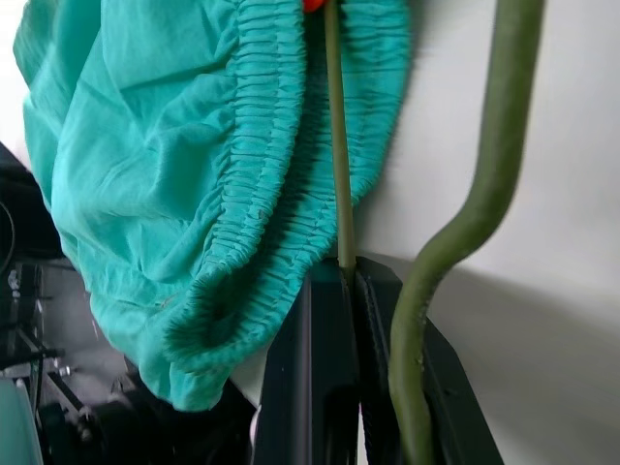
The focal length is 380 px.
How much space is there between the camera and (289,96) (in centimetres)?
8.8

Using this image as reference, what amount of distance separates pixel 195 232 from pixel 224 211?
0.038 feet

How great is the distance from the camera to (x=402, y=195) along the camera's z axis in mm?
91

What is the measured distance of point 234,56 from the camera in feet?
0.305

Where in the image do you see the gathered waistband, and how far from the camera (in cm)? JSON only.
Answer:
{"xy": [262, 174], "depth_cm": 9.3}

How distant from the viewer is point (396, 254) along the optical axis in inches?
3.64

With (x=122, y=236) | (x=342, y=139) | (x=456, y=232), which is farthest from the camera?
(x=122, y=236)

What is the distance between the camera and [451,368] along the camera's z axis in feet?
0.208

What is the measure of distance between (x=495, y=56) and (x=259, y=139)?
56mm

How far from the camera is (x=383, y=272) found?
7.8cm

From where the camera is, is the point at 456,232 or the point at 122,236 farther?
the point at 122,236

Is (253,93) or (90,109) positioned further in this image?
(90,109)

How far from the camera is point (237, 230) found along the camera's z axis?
94mm

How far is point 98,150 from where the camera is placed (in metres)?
0.148

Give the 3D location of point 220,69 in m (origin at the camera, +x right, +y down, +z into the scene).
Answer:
(-0.022, -0.042, 0.097)

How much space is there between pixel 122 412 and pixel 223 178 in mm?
235

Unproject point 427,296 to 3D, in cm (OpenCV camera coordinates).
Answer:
(1.8, 1.0, 5.7)
